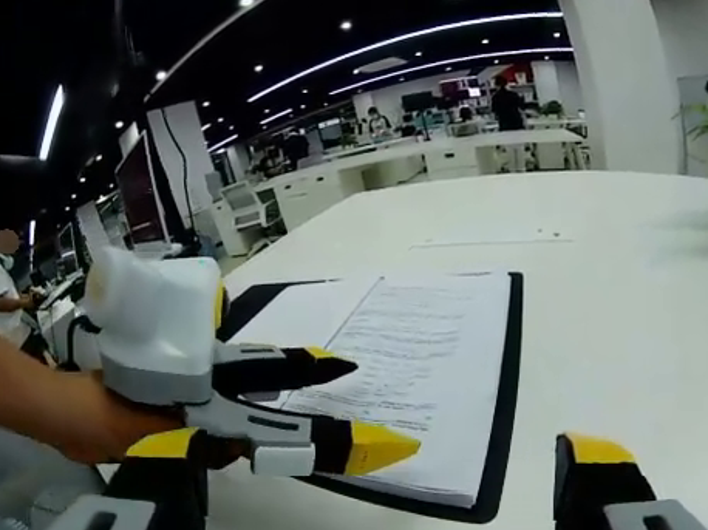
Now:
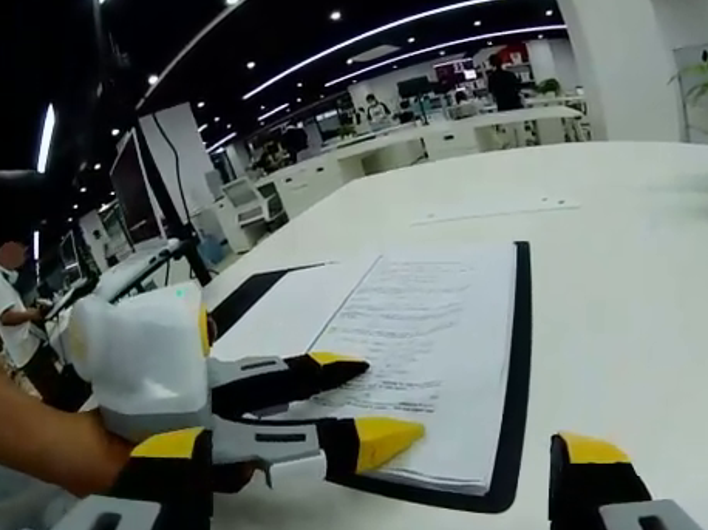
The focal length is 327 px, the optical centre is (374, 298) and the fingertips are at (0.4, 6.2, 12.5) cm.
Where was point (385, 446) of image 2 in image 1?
[378, 453]
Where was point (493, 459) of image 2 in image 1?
[480, 475]
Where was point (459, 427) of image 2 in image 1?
[451, 445]
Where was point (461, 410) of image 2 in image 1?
[453, 430]
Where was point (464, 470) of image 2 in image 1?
[453, 483]
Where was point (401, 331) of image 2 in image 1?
[398, 352]
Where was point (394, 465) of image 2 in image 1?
[387, 475]
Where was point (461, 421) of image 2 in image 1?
[452, 439]
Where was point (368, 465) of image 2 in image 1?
[359, 469]
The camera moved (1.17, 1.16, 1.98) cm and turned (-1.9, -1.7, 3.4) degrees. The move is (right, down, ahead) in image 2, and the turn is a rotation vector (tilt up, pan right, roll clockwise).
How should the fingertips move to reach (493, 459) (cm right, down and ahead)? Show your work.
In image 1: (480, 475)
Lens distortion: too large to triangulate
Depth ≈ 15.9 cm
Right of the camera ≈ 6.7 cm
Down from the camera ≈ 9.0 cm
From the fingertips = (right, down, depth) - fingertips = (6.7, 9.0, 15.9) - (0.4, 6.2, 12.5) = (6.3, 2.8, 3.4) cm
Would closing now pinch that exact spot? no
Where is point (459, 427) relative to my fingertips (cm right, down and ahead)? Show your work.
In image 1: (451, 445)
Lens distortion: too large to triangulate
Depth ≈ 18.4 cm
Right of the camera ≈ 5.2 cm
Down from the camera ≈ 7.8 cm
From the fingertips = (right, down, depth) - fingertips = (5.2, 7.8, 18.4) - (0.4, 6.2, 12.5) = (4.8, 1.6, 5.9) cm
Would closing now pinch that exact spot? no
